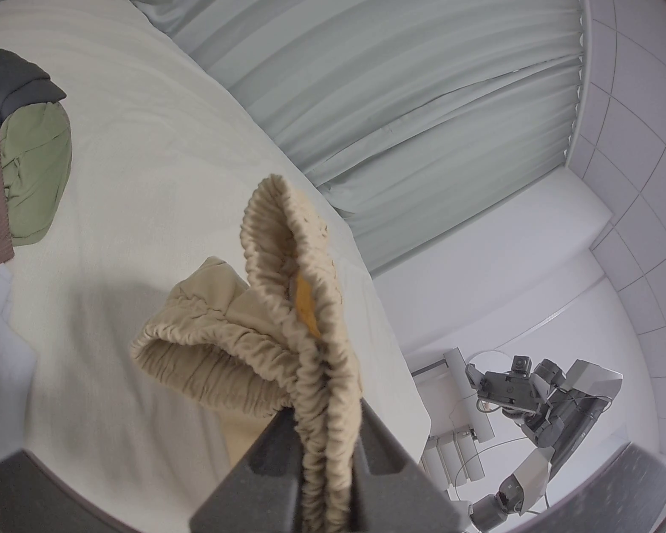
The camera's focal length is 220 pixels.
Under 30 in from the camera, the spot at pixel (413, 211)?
No
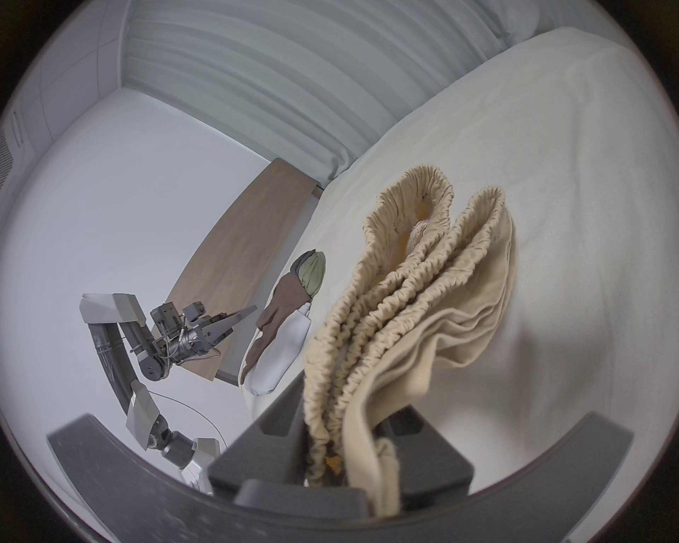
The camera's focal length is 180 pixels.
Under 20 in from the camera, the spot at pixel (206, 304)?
No
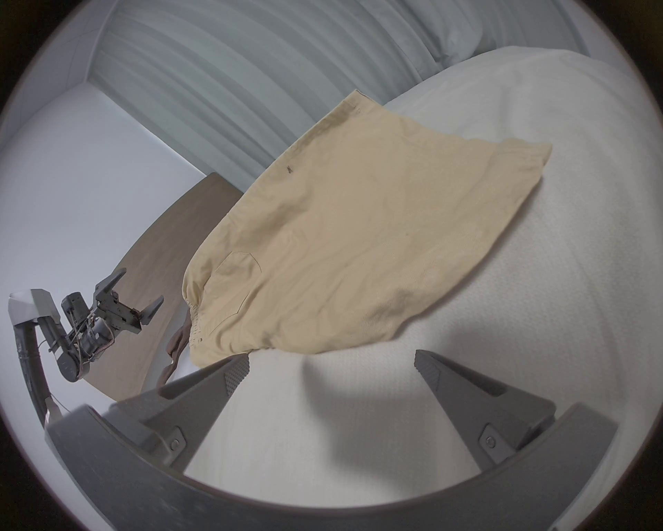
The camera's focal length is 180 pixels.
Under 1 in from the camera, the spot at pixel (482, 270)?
No
